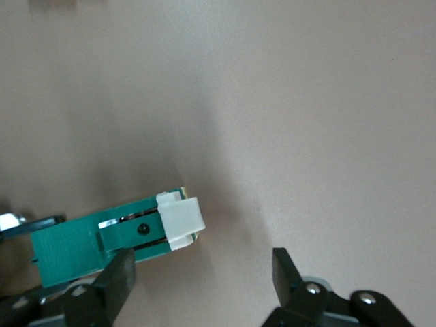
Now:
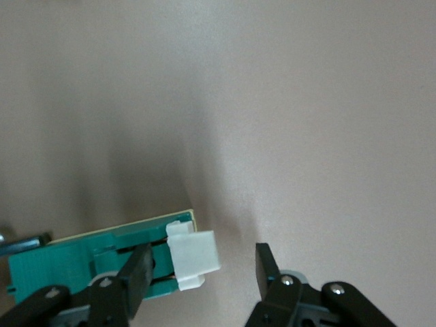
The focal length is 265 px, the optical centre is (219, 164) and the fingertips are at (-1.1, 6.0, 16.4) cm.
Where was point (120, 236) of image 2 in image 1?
[118, 208]
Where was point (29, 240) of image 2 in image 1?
[46, 219]
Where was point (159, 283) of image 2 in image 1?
[153, 246]
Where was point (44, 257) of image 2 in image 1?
[59, 232]
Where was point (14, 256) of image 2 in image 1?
[35, 232]
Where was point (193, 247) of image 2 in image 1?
[179, 212]
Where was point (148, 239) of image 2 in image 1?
[141, 208]
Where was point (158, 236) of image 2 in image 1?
[150, 205]
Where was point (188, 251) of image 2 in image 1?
[176, 216]
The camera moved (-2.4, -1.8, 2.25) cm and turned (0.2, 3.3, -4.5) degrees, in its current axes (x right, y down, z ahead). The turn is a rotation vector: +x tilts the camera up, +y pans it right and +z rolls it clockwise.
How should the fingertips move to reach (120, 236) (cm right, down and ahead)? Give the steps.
Same point in image 1: (118, 208)
Lens distortion: small
Corrected for the turn = (118, 208) rotated by (-0.2, -3.3, 4.5) degrees = (97, 201)
Disparity in y = 201 - 236 = -35 px
Pixels from centre = 201 - 164 = 37 px
Depth = (focal length × move down - pixels from centre × move ahead) / disparity = (265 × (-1.8) - 37 × 2.25) / (-35) = (-477 - 83.25) / (-35) = -560.25 / (-35) = 16.0 cm
Right of the camera = (x - centre x) × depth / focal length = (120 - 219) × 16.0 / 265 = -6.0 cm
Down from the camera = (y - centre y) × depth / focal length = (236 - 164) × 16.0 / 265 = 4.3 cm
Offset = (right, down, depth) - fingertips = (-6.0, 4.3, 16.0) - (-1.1, 6.0, 16.4) = (-4.9, -1.7, -0.4) cm
Between the fingers? maybe
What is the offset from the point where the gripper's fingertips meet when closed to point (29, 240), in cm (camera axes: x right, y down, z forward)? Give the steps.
Same point in image 1: (46, 219)
Lens distortion: small
Corrected for the turn = (46, 219) rotated by (-0.2, -3.3, 4.5) degrees = (19, 207)
Disparity in y = 207 - 240 = -33 px
Pixels from centre = 207 - 164 = 43 px
Depth = (focal length × move down - pixels from centre × move ahead) / disparity = (265 × (-1.8) - 43 × 2.25) / (-33) = (-477 - 96.75) / (-33) = -573.75 / (-33) = 17.4 cm
Right of the camera ≈ -12.7 cm
Down from the camera ≈ 5.0 cm
Offset = (right, down, depth) - fingertips = (-12.7, 5.0, 17.4) - (-1.1, 6.0, 16.4) = (-11.6, -1.0, 1.0) cm
Between the fingers? no
